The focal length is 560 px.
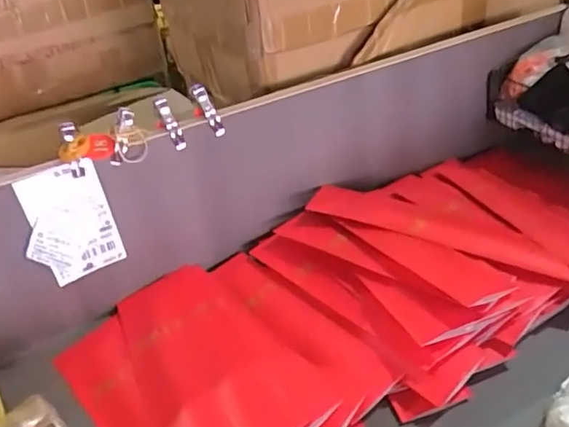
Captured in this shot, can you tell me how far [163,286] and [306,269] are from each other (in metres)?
0.17

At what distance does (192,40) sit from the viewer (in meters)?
0.85

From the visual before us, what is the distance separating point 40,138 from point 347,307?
0.67m

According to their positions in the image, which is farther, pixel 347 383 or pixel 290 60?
pixel 290 60

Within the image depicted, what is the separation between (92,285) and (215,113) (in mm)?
239

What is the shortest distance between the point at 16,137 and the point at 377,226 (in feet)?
2.21

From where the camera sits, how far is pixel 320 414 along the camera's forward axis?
0.50 meters

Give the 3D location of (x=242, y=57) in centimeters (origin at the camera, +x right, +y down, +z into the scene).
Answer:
(-5.3, -19.8, 71.6)

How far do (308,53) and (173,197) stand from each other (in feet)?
0.83

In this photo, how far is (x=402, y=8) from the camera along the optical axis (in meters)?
0.74

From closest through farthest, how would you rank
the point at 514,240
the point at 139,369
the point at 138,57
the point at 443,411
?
the point at 443,411 → the point at 139,369 → the point at 514,240 → the point at 138,57

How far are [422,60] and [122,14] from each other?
0.69 m

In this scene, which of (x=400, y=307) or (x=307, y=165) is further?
(x=307, y=165)

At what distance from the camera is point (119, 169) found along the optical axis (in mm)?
603

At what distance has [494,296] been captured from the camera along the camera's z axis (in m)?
0.53

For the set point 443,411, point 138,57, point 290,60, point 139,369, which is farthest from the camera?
point 138,57

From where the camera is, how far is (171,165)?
0.63 m

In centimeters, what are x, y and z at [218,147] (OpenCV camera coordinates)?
(-7.6, -7.7, 65.5)

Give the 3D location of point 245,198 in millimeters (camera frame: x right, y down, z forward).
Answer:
(-48, -19, 705)

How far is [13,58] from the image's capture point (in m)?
1.10

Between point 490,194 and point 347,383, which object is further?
point 490,194

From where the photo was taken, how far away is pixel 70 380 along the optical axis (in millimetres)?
600

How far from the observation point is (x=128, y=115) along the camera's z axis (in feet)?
1.91
